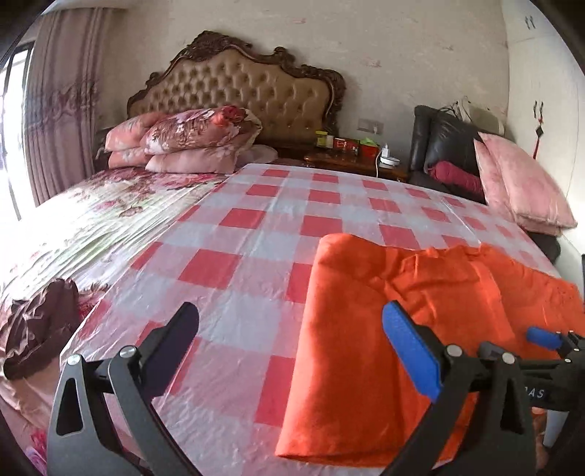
1. For this image, determine the depth of the spot at (233, 133). Tell me briefly.
From the lens, the spot at (233, 133) is about 110.9cm away.
2. Depth to the spot at (168, 152), please. Tell me briefly.
From the lens, the spot at (168, 152) is about 109.9cm away.
3. Hey, which is nearer the camera, the spot at (135, 212) or the spot at (215, 110)? Answer in a sentence.
Of the spot at (135, 212) and the spot at (215, 110), the one in front from the camera's view is the spot at (135, 212).
4. How far back from the spot at (211, 207) is the spot at (331, 162) along the optical axis? Answer in a sentence.
The spot at (331, 162) is farther from the camera than the spot at (211, 207) by 77.8cm.
5. From this vantage point, how far off is the spot at (339, 99)? Answer in a sentence.
The picture puts the spot at (339, 99) at a depth of 125.4cm.
6. Estimate the real-world distance between the spot at (215, 110) and the spot at (168, 152). Answer in a sentence.
Going straight from the spot at (215, 110) to the spot at (168, 152) covers 37.3cm.
